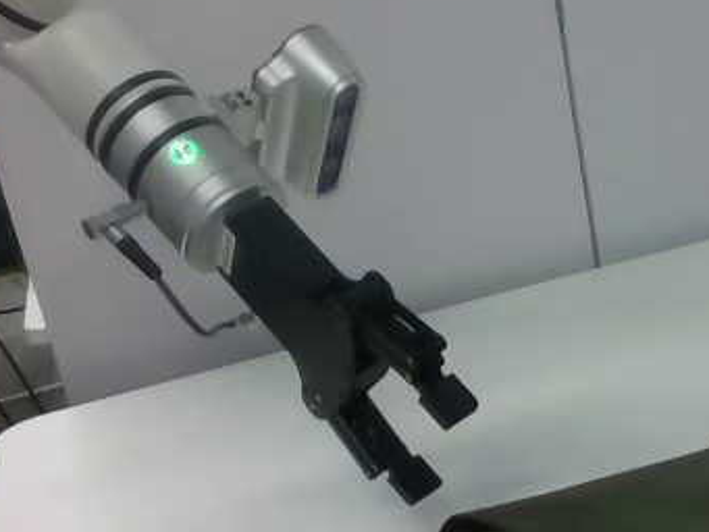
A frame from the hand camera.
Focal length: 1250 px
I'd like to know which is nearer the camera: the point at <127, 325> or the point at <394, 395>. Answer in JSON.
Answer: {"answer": "point at <394, 395>"}
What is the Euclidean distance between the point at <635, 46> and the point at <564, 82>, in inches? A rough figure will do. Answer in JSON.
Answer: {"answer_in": 2}
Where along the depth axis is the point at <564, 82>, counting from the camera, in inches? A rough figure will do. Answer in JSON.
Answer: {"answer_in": 36}
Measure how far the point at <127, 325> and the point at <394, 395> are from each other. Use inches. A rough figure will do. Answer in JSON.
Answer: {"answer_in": 9}
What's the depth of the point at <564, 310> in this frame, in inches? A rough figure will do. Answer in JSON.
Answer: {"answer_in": 34}
